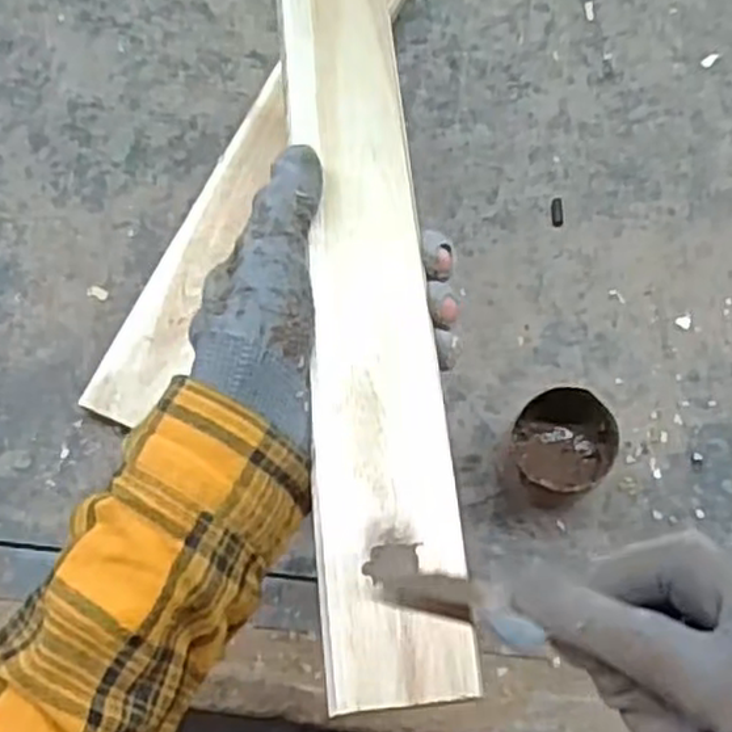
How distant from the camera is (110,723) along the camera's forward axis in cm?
28.9

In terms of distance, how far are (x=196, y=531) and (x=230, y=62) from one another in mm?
376

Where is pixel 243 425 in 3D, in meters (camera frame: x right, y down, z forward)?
(-0.041, 0.020, 0.299)

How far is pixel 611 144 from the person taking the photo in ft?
1.842

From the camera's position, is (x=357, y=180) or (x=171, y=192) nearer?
(x=357, y=180)

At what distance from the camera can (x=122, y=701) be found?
29.4 centimetres

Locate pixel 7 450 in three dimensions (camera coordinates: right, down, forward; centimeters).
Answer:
(-19.8, 4.7, 49.4)

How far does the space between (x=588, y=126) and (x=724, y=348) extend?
16.4 centimetres

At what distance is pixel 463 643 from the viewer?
0.296 meters

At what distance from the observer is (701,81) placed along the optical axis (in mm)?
576

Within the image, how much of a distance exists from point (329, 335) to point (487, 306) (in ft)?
0.716

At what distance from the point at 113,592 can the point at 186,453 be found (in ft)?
0.164

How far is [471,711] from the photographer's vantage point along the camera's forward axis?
46.1cm

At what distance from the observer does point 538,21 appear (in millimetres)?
589

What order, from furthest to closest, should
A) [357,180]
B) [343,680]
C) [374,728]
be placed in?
[374,728]
[357,180]
[343,680]

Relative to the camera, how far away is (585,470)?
465 millimetres

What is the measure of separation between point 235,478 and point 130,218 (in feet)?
0.944

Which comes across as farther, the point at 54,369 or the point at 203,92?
the point at 203,92

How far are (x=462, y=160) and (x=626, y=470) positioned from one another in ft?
0.702

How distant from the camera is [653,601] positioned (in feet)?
0.928

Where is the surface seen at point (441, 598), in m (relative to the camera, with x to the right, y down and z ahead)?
(0.025, 0.077, 0.295)

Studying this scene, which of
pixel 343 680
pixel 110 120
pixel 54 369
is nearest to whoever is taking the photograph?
pixel 343 680

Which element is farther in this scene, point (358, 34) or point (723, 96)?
point (723, 96)
